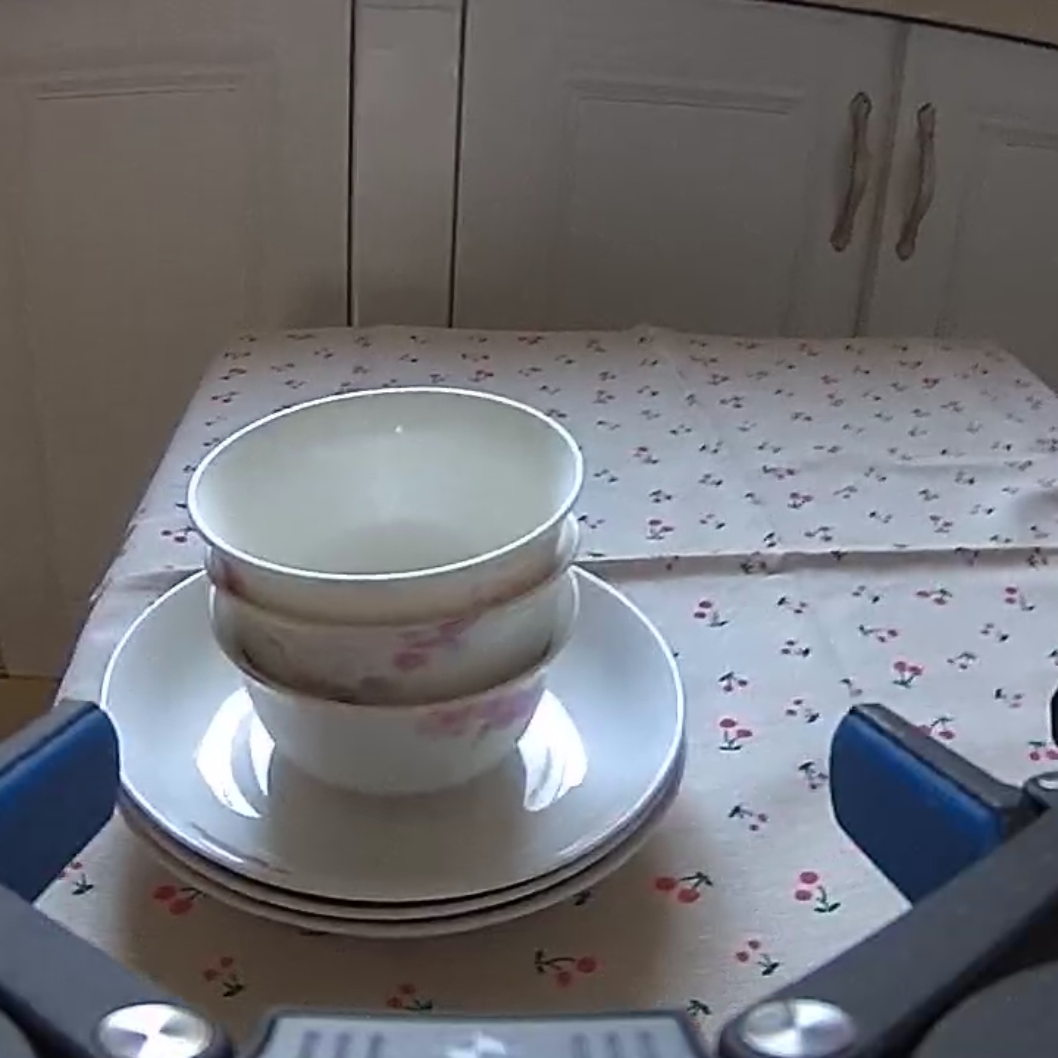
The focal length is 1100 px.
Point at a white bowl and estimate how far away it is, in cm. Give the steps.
Pixel: (401, 663)
Opposite edges: (228, 652), (573, 602)
Span in the image = sqrt((573 - 228)^2 + (652 - 602)^2) = 349 px
Actual span ≈ 9.4 cm
Depth = focal length * actual span / span in the image = 1100 * 9.4 / 349 = 29.6 cm
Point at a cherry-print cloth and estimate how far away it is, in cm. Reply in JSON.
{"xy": [835, 523], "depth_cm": 51.8}
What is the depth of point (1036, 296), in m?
0.965
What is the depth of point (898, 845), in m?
0.113
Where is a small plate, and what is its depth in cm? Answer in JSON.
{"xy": [206, 783], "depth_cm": 31.9}
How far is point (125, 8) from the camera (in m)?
0.788
